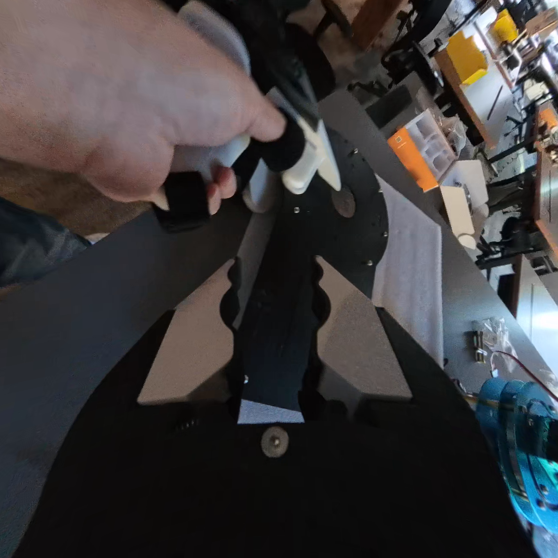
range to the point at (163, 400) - 6.2 centimeters
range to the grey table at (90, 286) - 14.5 centimeters
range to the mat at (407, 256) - 30.6 centimeters
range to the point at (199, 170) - 14.2 centimeters
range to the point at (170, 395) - 6.3 centimeters
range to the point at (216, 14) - 12.1 centimeters
